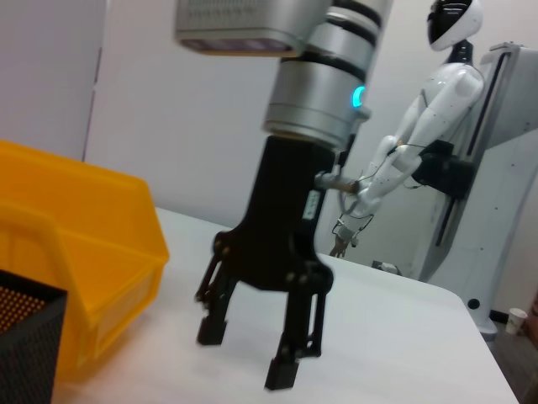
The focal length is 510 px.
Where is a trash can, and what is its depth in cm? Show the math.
Location: (76, 253)
Edges: (84, 163), (84, 379)
Span in the image = 379 - 163 = 216 px
True span: about 17.7 cm
Distance = focal length * true span / span in the image = 510 * 17.7 / 216 = 41.8 cm
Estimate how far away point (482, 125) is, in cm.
190.3
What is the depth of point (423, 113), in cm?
185.5
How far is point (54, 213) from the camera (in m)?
0.45
